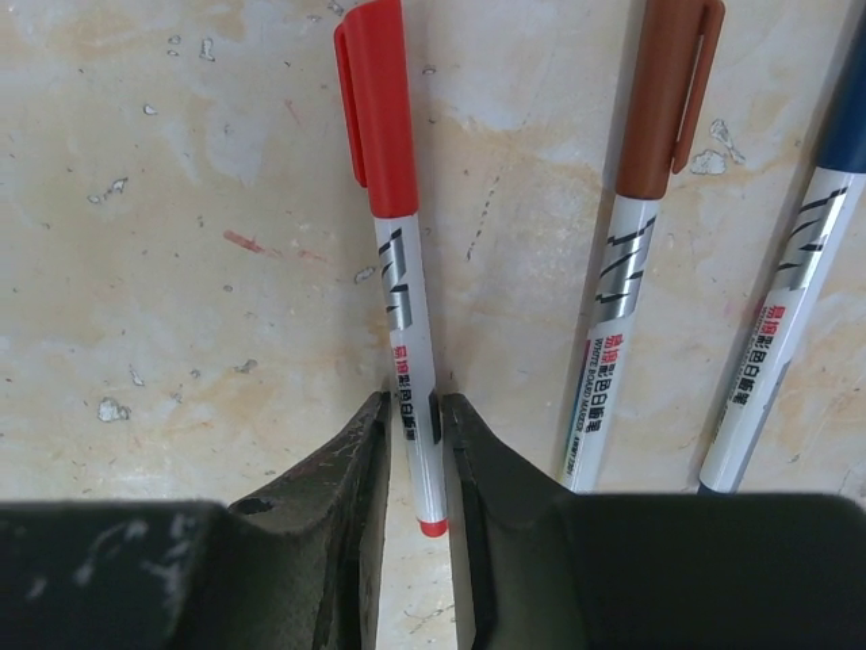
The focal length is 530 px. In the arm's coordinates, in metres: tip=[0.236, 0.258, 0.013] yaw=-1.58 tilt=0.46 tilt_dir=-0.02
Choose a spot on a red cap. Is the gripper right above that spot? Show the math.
Red cap: pixel (368, 37)
Spot straight below the gripper: (419, 401)
Error right in the image ≈ -0.009 m
Error up in the image ≈ 0.089 m
Image right, in the arm's axes = (cos(yaw), sin(yaw)) = (cos(-1.58), sin(-1.58)) = (-0.009, -1.000)
Image up, in the arm's axes = (-sin(yaw), cos(yaw)) = (1.000, -0.009)
Move = error right × image right + error up × image up = -0.009 × (-0.009, -1.000) + 0.089 × (1.000, -0.009) = (0.089, 0.008) m
New position = tip + move = (0.236, 0.258) + (0.089, 0.008) = (0.325, 0.266) m
Length of the move = √(0.089² + 0.008²) = 0.089 m
Lined up (within 0.02 m)? 0.089 ≥ 0.02, so no
